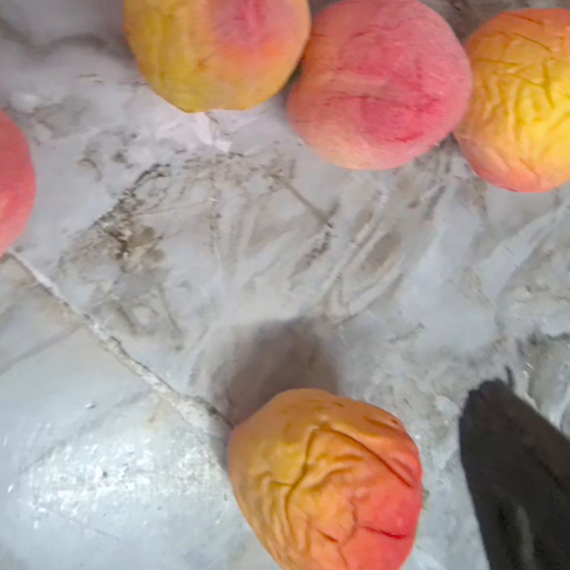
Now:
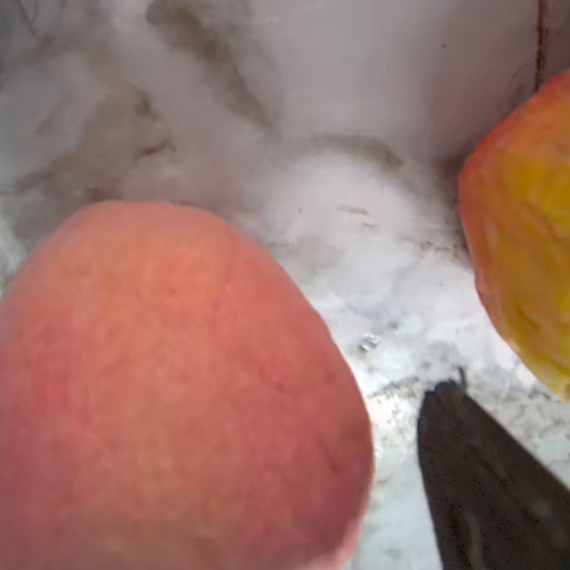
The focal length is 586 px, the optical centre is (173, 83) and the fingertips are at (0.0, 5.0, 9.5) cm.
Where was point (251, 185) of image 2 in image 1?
[26, 76]
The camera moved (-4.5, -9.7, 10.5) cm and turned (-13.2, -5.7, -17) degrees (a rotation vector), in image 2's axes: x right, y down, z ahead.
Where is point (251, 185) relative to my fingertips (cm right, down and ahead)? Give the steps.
In image 1: (26, 76)
Lens distortion: small
Corrected for the turn = (26, 76) rotated by (13.2, 5.7, 17) degrees = (111, -94)
Parallax in y = -94 - 185 = -279 px
Pixels from centre = -94 - 83 = -177 px
Depth = (focal length * move down - pixels from centre * move ahead) / parallax = (586 * (-9.7) - (-177) * 10.5) / (-279) = (-5684.2 - (-1858.5)) / (-279) = -3825.7 / (-279) = 13.7 cm
Right of the camera ~ 1.8 cm
Down from the camera ~ 2.2 cm
Offset = (right, down, depth) - fingertips = (1.8, 2.2, 13.7) - (0.0, 5.0, 9.5) = (1.8, -2.8, 4.2) cm
Between the fingers? no
